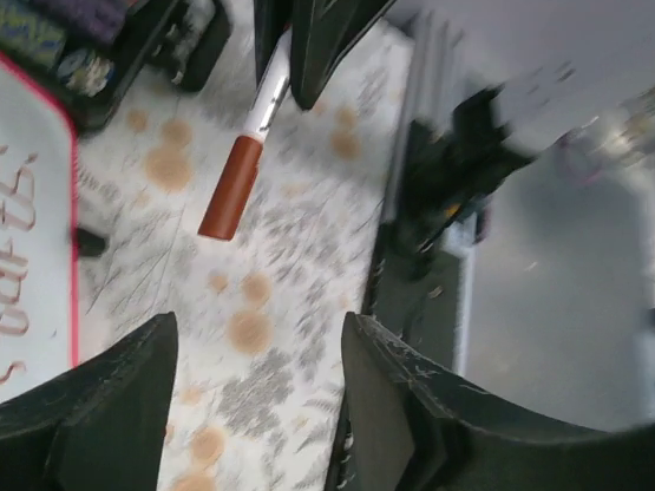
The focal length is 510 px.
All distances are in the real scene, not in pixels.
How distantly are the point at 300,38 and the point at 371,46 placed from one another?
53.5cm

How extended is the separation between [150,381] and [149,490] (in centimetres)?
2.2

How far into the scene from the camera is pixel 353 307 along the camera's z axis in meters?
0.530

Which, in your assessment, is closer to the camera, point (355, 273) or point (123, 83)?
point (123, 83)

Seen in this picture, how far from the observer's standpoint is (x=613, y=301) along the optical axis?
0.782m

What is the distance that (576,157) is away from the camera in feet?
2.834

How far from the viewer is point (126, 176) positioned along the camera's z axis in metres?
0.443

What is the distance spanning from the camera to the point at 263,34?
0.662 feet

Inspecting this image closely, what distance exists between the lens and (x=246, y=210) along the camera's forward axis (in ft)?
1.640

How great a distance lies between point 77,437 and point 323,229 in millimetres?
487

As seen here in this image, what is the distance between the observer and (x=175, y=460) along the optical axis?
38.4 cm

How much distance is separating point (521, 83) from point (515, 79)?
0.034 feet

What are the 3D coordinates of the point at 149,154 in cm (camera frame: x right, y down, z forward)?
(-16.8, -8.6, 46.4)

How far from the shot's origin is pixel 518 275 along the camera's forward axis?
687 millimetres

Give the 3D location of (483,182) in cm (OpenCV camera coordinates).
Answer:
(16.0, -6.5, 55.3)

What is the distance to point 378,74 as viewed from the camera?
26.84 inches

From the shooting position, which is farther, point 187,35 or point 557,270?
point 557,270

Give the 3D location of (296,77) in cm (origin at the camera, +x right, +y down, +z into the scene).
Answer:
(-1.3, -6.6, 20.2)

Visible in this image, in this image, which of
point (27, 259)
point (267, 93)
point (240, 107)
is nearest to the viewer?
point (267, 93)

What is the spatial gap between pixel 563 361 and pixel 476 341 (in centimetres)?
14.9

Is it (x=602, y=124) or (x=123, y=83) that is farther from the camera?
(x=602, y=124)

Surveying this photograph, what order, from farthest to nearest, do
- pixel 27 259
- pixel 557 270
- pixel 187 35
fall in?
1. pixel 557 270
2. pixel 187 35
3. pixel 27 259

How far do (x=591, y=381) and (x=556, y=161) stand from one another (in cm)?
33.9
